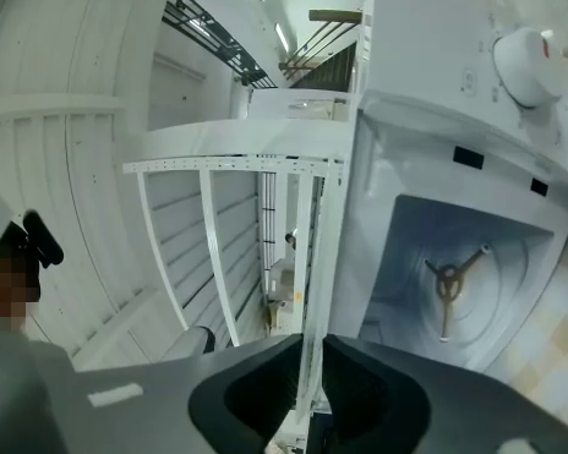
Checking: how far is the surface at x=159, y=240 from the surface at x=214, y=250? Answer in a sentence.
The vector from the surface at x=159, y=240 to the surface at x=214, y=250 has a length of 41.2 centimetres.
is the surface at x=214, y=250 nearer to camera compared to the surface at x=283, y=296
Yes.
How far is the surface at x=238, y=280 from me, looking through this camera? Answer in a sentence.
Along the camera's viewing axis, the surface at x=238, y=280 is 116.5 centimetres out.
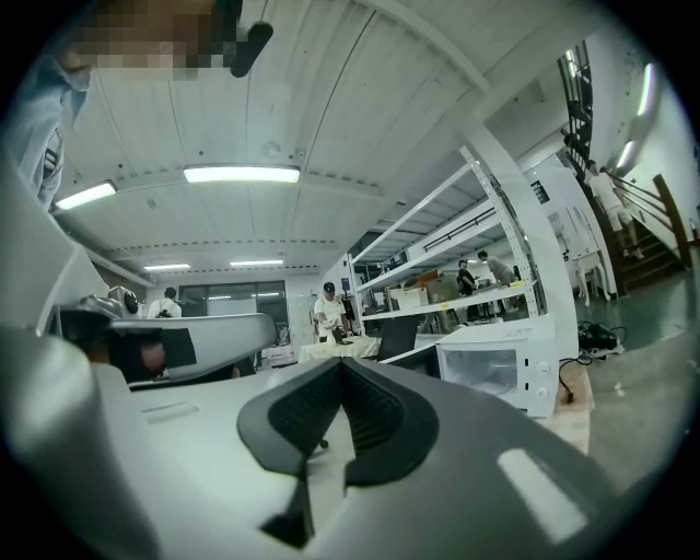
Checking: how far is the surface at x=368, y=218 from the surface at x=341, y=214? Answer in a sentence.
The vector from the surface at x=368, y=218 to the surface at x=341, y=214 has a length of 49.1 centimetres.
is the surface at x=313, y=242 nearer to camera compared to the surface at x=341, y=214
No.
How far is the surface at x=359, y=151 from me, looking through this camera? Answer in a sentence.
Along the camera's viewing axis, the surface at x=359, y=151 is 169.8 centimetres out.
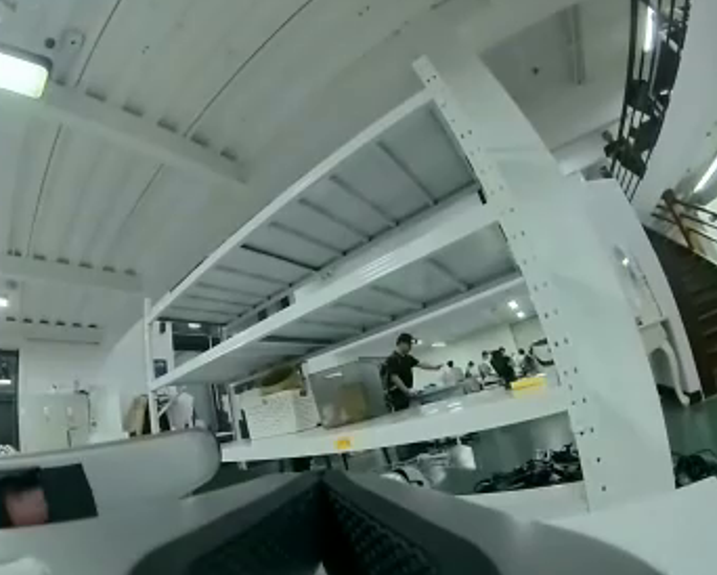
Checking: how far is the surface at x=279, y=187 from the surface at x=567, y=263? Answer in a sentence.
The vector from the surface at x=279, y=187 to the surface at x=567, y=263 has a length of 179.3 centimetres.
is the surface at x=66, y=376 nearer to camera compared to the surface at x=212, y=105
No.
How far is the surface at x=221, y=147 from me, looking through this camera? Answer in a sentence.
Along the camera's viewing axis, the surface at x=221, y=147 is 197.7 centimetres out.
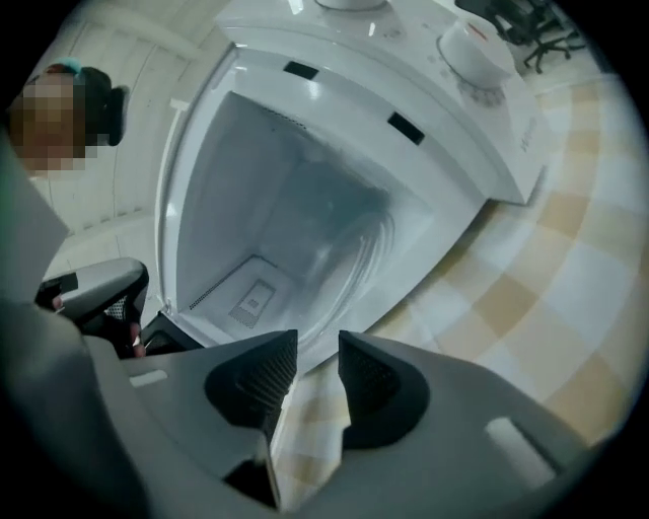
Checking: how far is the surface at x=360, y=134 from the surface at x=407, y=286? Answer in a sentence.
The vector from the surface at x=360, y=134 to the surface at x=407, y=286 has a length of 11.9 centimetres.
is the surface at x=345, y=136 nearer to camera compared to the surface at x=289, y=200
Yes.
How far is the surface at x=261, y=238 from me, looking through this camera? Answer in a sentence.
Along the camera's viewing axis, the surface at x=261, y=238 is 38.4 centimetres out.
